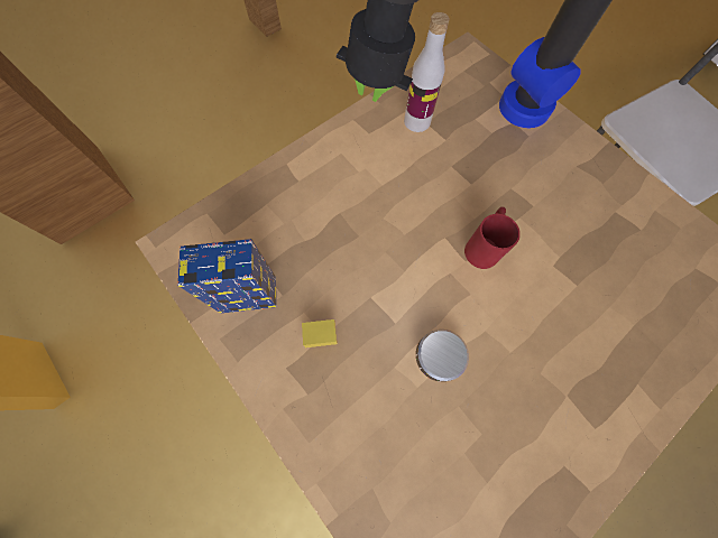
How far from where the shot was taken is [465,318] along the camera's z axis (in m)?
0.651

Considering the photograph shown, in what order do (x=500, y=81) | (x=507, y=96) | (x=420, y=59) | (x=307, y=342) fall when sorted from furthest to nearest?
(x=500, y=81) → (x=507, y=96) → (x=420, y=59) → (x=307, y=342)

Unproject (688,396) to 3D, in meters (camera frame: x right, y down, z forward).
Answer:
(0.559, 0.216, 0.608)

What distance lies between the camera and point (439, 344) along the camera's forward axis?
59.9cm

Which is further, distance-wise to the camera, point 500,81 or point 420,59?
point 500,81

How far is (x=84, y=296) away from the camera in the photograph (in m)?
1.546

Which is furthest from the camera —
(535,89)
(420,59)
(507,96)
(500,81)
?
(500,81)

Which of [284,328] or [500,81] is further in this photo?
[500,81]

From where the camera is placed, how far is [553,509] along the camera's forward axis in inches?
21.63

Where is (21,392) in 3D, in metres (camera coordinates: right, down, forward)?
(-1.137, 0.418, 1.208)

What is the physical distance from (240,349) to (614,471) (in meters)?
0.641

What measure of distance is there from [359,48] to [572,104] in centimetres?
200.4

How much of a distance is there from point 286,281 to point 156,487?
1.162m

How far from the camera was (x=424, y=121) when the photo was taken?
2.519ft

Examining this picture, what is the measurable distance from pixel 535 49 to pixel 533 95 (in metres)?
0.082

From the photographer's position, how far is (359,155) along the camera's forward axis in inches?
30.41

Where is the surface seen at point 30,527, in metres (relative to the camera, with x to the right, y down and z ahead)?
(-1.151, 0.907, 1.256)

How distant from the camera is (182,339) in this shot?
1.487m

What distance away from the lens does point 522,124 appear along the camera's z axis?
79.2 cm

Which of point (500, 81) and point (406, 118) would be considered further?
point (500, 81)

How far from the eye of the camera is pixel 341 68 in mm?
2016

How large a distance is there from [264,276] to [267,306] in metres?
0.089

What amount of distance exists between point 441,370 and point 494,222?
0.279 metres
